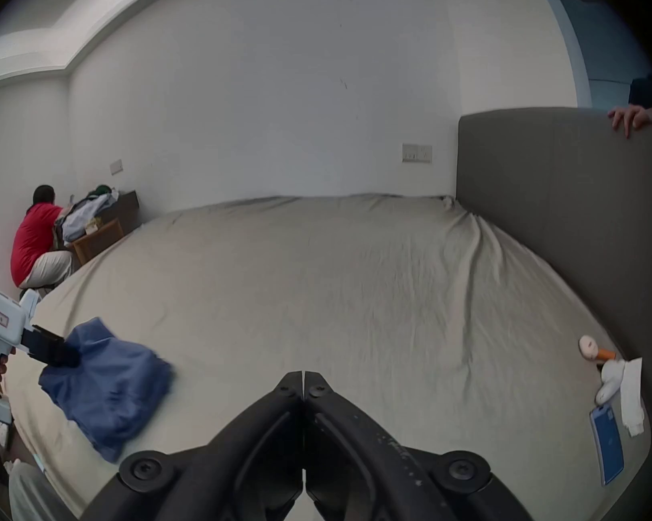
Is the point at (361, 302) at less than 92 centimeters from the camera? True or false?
True
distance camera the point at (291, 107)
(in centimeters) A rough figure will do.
109 centimeters
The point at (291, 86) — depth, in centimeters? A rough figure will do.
103 centimeters
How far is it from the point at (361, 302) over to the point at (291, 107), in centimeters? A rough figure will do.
117 centimeters
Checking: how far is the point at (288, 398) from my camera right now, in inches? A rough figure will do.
3 inches
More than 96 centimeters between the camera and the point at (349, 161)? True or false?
True
